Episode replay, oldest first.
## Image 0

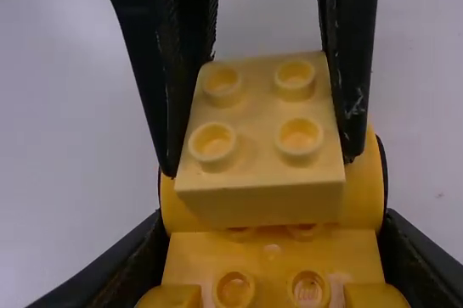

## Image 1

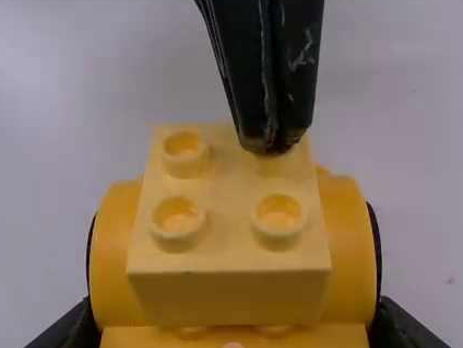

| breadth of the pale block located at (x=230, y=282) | 3.1 centimetres |
